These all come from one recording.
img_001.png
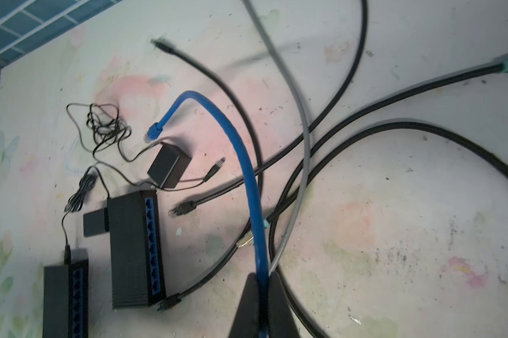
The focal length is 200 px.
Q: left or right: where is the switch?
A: Left
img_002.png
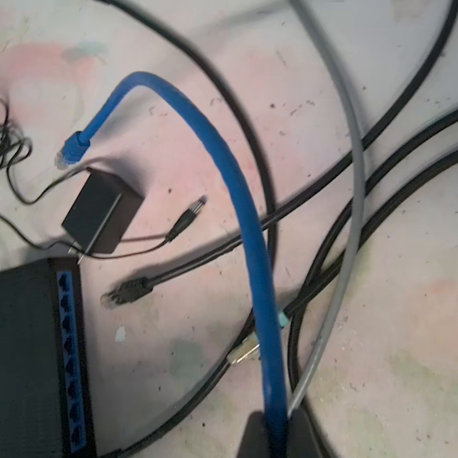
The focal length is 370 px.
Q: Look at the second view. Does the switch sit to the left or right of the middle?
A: Left
